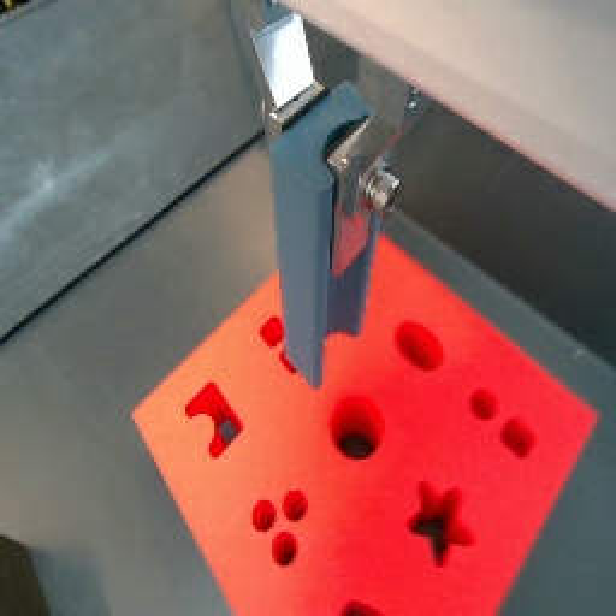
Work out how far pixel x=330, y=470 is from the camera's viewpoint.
24.4 cm

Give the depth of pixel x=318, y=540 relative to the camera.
22.6 cm

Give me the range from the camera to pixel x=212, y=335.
30.2 cm

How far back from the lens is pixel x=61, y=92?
40.8 cm

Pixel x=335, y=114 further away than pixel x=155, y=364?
No

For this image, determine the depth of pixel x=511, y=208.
33.0 cm

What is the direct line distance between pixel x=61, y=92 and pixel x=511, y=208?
47.0 cm

